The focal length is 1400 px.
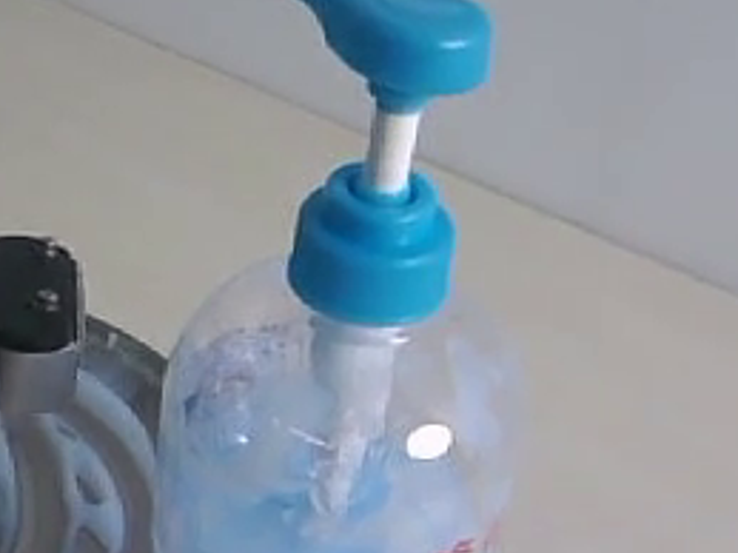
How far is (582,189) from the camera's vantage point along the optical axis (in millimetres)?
728

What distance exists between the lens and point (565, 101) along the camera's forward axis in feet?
2.34

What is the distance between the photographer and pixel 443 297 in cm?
30.9

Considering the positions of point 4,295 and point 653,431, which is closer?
point 4,295

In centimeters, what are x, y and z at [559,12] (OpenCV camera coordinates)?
(9.2, -12.7, 69.3)

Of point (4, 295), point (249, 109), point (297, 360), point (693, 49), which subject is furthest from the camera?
point (249, 109)

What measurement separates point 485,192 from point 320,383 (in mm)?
456

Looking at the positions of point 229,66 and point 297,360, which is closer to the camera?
point 297,360

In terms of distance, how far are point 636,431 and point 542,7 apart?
22.0 centimetres

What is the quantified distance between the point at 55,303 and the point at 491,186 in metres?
0.42

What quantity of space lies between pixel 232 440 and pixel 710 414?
0.36 metres

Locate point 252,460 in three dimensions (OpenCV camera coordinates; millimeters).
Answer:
(-26, 41, 312)

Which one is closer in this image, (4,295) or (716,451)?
(4,295)

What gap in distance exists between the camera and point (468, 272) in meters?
0.69

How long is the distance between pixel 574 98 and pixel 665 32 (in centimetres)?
5.9

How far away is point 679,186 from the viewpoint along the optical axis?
0.70 m

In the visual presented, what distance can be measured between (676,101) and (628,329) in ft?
0.36

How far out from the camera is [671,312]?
0.68 m

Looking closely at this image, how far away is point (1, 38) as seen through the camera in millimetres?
810

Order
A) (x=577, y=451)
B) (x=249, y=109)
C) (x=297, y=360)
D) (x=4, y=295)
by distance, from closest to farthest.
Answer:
(x=297, y=360) → (x=4, y=295) → (x=577, y=451) → (x=249, y=109)

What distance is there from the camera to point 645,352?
0.65 m

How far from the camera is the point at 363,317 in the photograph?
300 mm

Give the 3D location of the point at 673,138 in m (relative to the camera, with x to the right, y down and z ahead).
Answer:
(0.147, -0.066, 0.690)
